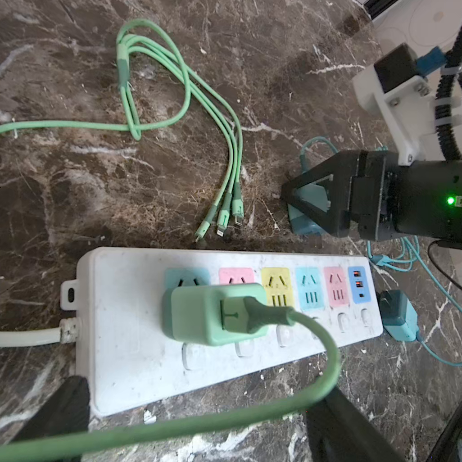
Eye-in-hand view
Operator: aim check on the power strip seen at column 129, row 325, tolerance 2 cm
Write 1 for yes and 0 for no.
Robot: 0
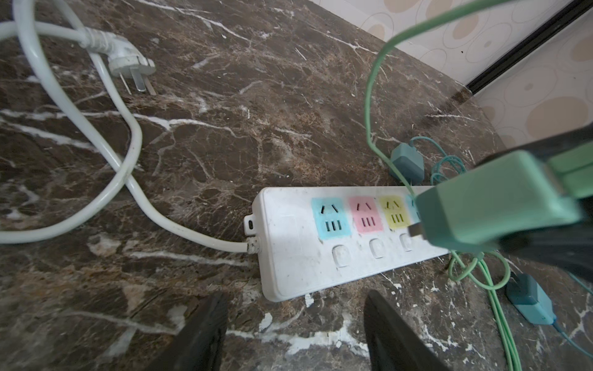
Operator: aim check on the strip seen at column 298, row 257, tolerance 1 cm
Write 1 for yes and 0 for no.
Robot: 0
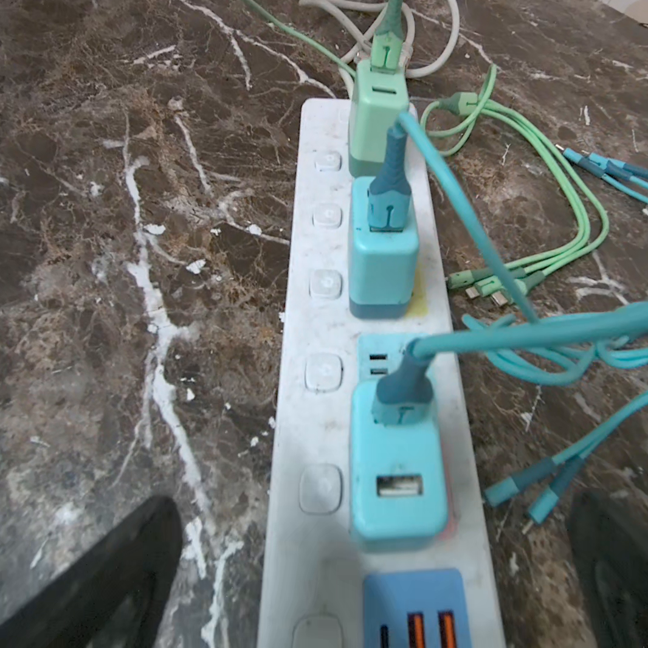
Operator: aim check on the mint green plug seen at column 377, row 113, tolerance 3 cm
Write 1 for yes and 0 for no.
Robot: 0
